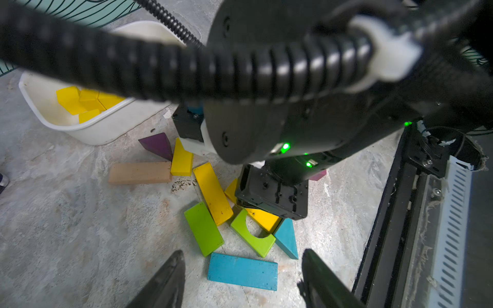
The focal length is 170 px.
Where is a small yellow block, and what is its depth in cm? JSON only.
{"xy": [182, 163], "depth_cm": 27.8}
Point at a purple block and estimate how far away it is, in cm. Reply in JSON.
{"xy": [156, 143], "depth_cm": 27.2}
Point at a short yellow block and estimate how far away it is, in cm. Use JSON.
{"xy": [67, 94], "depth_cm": 29.3}
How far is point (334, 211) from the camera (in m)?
0.28
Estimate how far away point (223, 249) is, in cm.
24.5
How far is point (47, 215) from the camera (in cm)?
24.5
